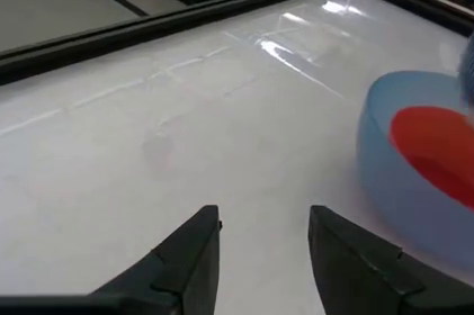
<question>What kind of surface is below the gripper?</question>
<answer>A shiny white surface</answer>
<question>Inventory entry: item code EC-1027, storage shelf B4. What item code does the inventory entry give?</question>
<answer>The inventory entry gives the item code EC-1027.</answer>
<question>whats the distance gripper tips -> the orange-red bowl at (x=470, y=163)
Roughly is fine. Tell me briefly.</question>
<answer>About 10 inches.</answer>
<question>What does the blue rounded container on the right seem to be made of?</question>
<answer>Smooth plastic, it seems</answer>
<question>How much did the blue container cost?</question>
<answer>I can't tell its price from the photo.</answer>
